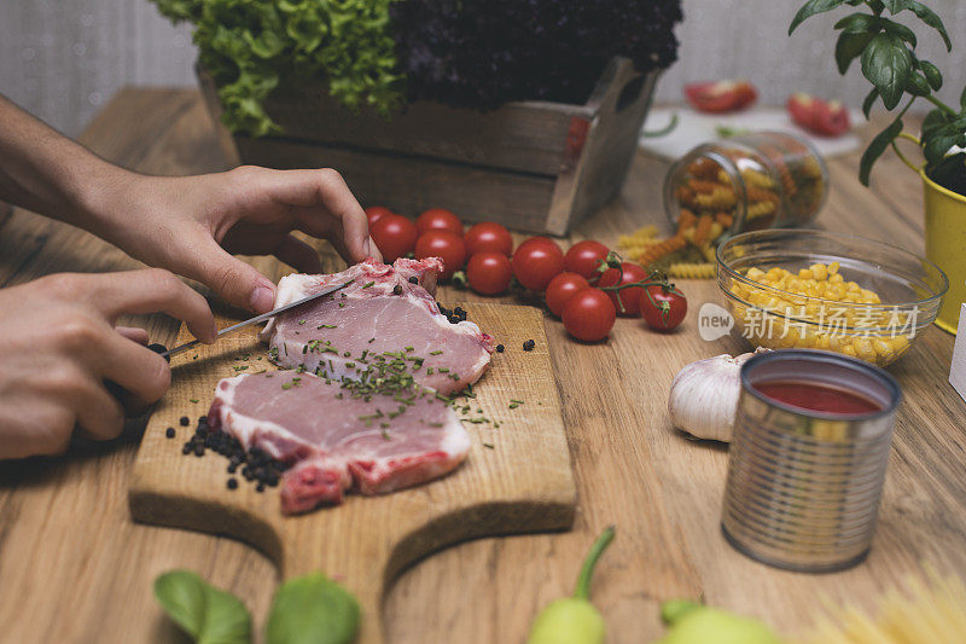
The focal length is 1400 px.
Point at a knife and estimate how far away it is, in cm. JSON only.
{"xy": [250, 320], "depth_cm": 79.1}
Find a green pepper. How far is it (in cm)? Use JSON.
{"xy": [574, 608], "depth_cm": 61.3}
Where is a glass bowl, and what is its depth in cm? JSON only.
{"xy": [824, 301], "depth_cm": 79.8}
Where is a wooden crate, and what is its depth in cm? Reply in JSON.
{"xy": [463, 149], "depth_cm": 102.3}
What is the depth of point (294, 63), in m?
0.997
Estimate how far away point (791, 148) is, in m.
1.036
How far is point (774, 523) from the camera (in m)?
0.666
